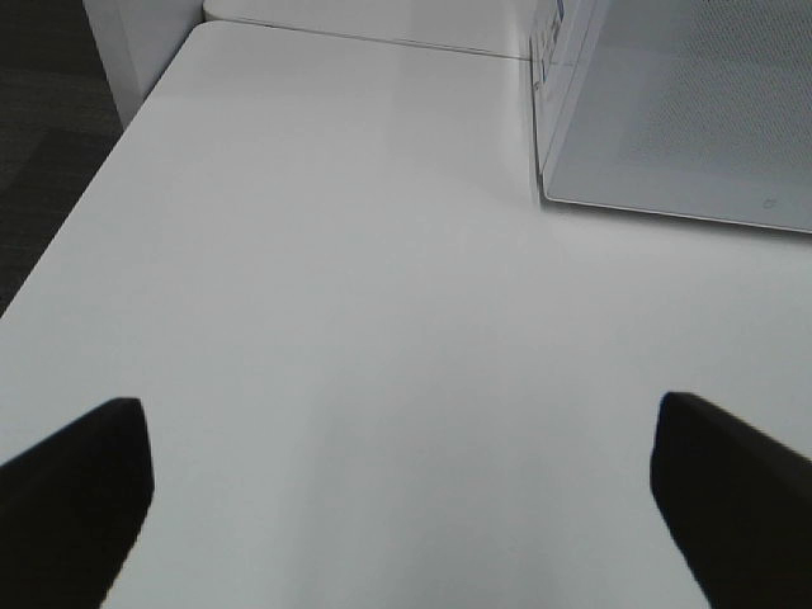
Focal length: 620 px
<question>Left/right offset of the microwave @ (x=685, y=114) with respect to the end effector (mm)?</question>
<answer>211 millimetres to the right</answer>
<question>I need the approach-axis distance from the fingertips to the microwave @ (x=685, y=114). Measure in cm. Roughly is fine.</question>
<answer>approximately 37 centimetres</answer>
